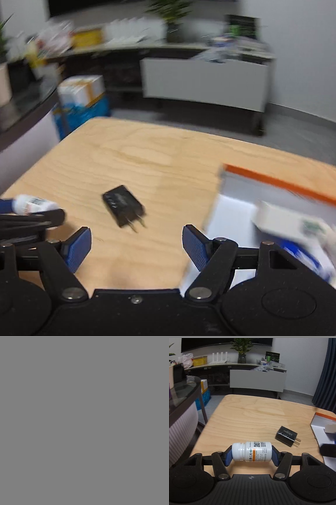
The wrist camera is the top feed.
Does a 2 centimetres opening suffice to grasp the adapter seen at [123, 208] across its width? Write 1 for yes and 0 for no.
0

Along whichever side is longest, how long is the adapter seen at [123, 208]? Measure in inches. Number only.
2.0

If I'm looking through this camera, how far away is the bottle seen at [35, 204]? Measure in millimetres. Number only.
211

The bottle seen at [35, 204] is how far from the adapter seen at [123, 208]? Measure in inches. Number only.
3.9

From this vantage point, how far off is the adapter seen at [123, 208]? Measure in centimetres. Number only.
24.5

